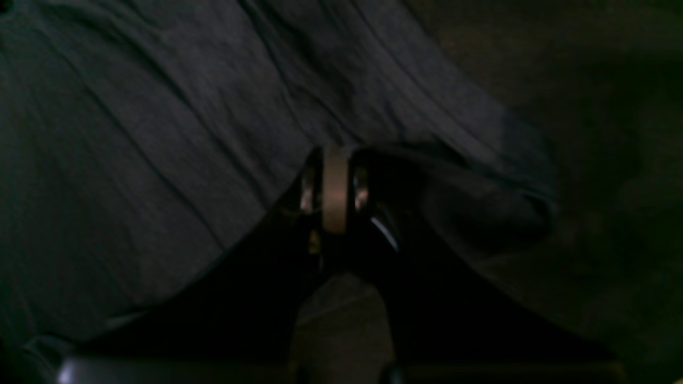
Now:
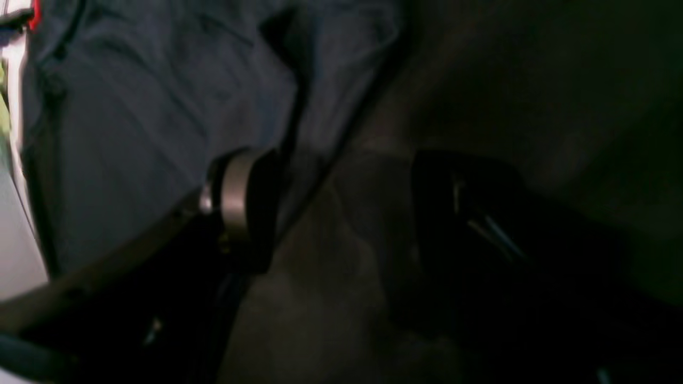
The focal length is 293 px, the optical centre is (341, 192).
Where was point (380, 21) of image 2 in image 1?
[535, 192]
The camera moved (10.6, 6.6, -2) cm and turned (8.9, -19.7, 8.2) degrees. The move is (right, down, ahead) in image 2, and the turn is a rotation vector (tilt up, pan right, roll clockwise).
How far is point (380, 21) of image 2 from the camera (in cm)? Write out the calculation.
Match in image 1: (535, 192)
Lens distortion: small
With the camera's turn undone = (535, 192) rotated by (-8.9, 19.7, -8.2) degrees = (735, 199)
Shift in x = 735 - 380 = 355 px
Pixels from centre = 735 - 341 = 394 px
Depth = (focal length * move right - pixels from centre * move ahead) / shift = (293 * 10.6 - 394 * (-2)) / 355 = (3105.8 - (-788)) / 355 = 3893.8 / 355 = 11.0 cm
